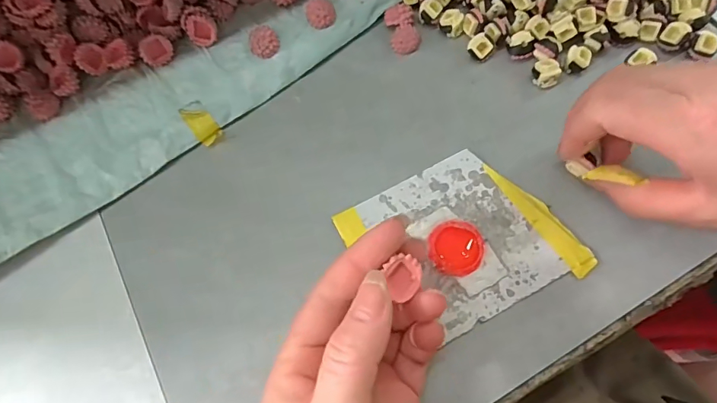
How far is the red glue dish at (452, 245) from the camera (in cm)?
23.4
